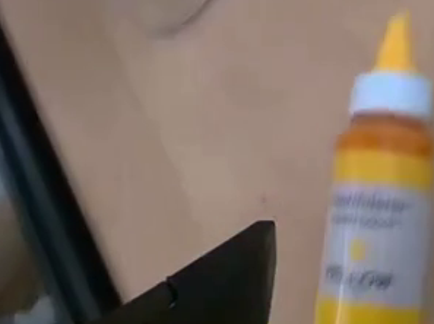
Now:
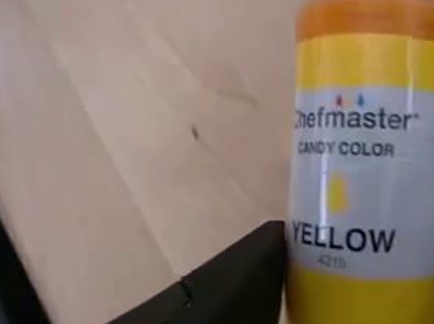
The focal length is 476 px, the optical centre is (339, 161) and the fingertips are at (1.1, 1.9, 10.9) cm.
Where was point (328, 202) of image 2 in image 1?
[350, 255]
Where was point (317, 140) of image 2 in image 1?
[346, 216]
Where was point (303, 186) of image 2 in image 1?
[334, 244]
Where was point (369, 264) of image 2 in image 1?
[374, 296]
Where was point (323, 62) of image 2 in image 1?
[353, 166]
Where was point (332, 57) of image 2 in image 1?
[358, 164]
